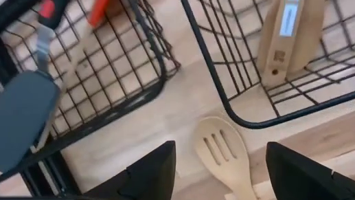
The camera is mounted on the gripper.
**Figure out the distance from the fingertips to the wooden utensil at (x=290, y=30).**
7.1 inches

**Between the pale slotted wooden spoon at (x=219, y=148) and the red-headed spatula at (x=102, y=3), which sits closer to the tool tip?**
The pale slotted wooden spoon

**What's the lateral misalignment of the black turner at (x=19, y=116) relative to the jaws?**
Left 9.0 inches

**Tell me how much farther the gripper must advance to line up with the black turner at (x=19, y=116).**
6.0 inches

